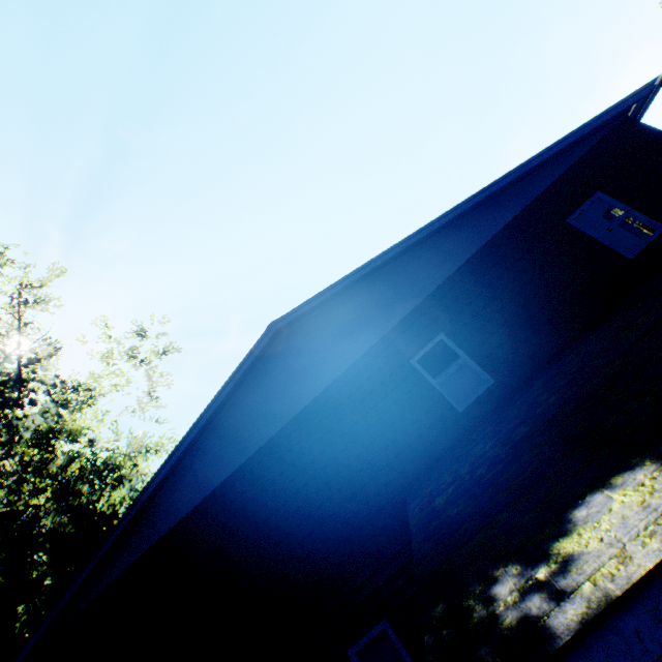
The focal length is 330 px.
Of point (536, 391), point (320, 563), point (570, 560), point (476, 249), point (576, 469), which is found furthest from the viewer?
point (476, 249)

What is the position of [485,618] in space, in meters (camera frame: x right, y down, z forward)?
(1.27, 2.35, 2.71)

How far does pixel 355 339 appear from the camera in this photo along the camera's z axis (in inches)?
340

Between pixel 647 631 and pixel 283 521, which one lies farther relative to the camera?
pixel 283 521

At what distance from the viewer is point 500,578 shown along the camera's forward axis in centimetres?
296

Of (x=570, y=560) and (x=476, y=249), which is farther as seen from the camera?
(x=476, y=249)

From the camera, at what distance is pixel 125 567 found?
867 cm

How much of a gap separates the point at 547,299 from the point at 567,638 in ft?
22.8

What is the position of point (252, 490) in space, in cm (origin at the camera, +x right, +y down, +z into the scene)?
(-195, 399, 826)

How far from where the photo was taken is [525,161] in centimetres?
804

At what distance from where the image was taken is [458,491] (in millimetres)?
5176

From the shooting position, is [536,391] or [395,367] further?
[395,367]

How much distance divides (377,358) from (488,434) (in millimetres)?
3017

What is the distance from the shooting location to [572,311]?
7293mm

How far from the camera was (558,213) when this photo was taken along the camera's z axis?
803 centimetres

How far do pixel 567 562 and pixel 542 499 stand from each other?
37.7 inches

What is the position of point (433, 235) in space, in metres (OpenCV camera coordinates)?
(2.74, -2.55, 8.81)

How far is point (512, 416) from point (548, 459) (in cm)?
232

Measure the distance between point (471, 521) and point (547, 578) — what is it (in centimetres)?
163

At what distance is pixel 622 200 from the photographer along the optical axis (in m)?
7.68

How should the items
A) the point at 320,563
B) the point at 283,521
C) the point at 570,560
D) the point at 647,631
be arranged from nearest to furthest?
the point at 647,631
the point at 570,560
the point at 320,563
the point at 283,521

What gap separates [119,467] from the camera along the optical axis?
15242mm

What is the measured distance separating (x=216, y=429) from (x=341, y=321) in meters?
4.54
